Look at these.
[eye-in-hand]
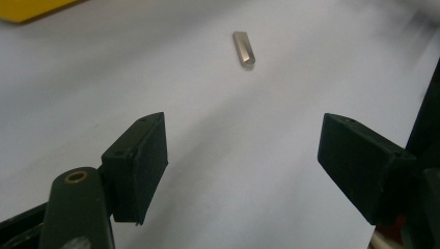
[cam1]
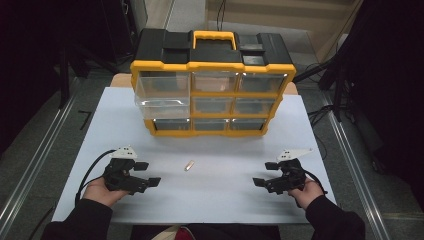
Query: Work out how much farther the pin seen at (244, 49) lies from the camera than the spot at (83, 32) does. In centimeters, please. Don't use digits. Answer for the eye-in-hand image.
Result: three centimetres
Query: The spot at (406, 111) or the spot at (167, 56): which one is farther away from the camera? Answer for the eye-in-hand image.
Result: the spot at (406, 111)
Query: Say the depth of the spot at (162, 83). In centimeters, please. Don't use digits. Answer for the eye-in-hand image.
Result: seventeen centimetres
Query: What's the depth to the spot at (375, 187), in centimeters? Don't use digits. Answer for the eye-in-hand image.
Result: seven centimetres
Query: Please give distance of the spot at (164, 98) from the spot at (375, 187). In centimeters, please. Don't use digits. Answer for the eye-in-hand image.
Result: thirteen centimetres
